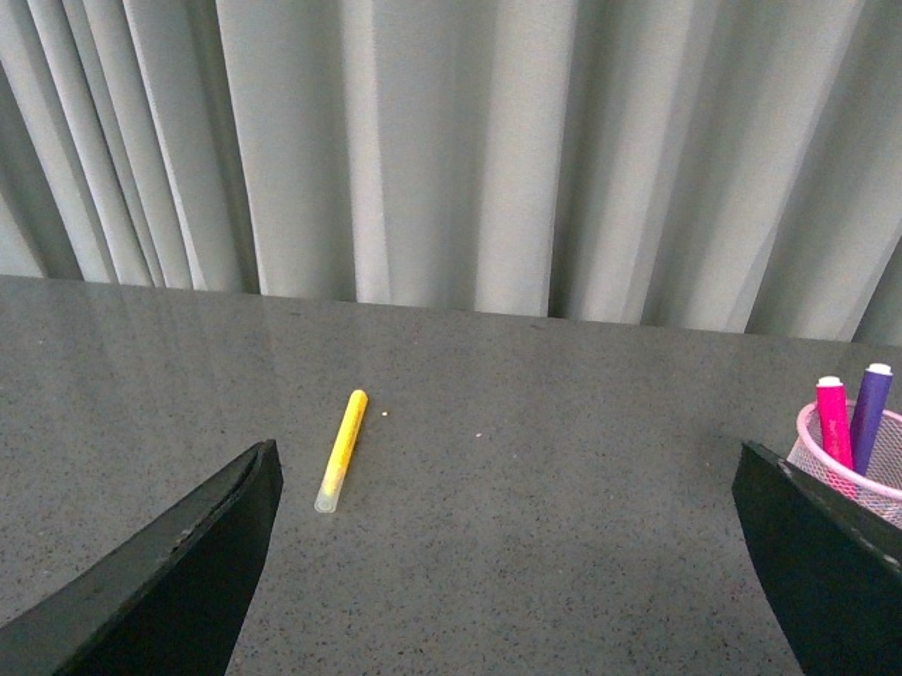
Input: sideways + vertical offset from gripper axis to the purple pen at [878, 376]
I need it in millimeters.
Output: Go 276mm right and 133mm down.
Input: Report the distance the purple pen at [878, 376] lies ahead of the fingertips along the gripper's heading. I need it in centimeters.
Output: About 23.3cm.
